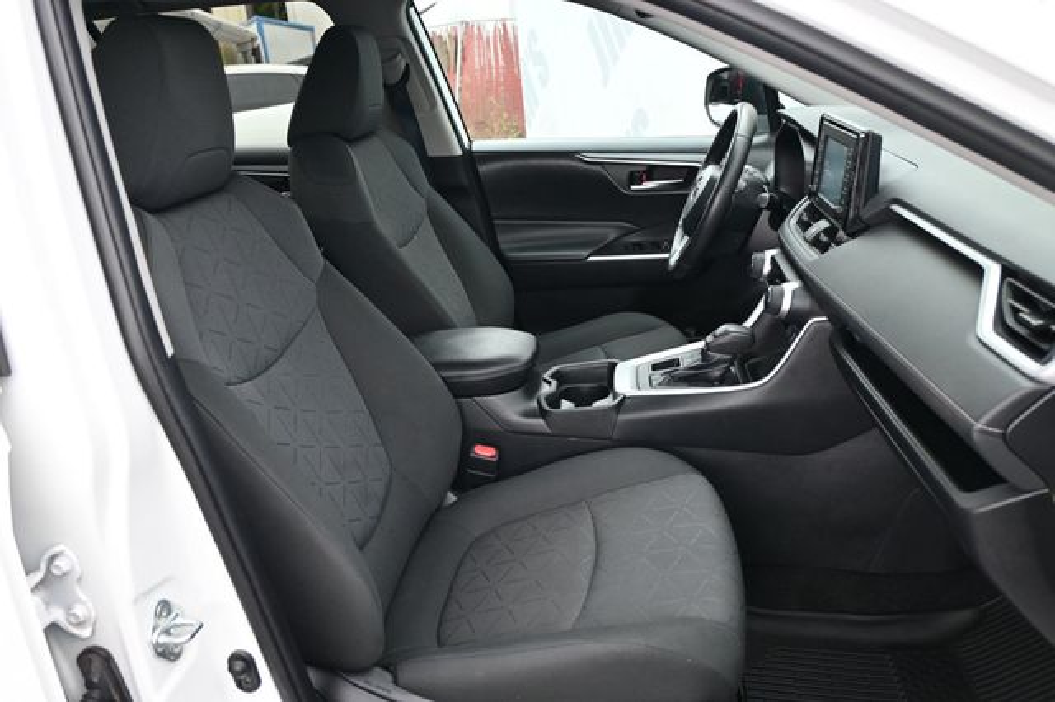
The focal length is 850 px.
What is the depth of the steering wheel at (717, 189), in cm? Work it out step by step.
Endpoints: (749, 103), (676, 277)
Actual size ~ 38.2 cm
Size in pixels = sqrt((749 - 676)**2 + (277 - 103)**2) = 189 px
Depth = focal length * actual size / size in pixels = 850 * 38.2 / 189 = 171.8 cm
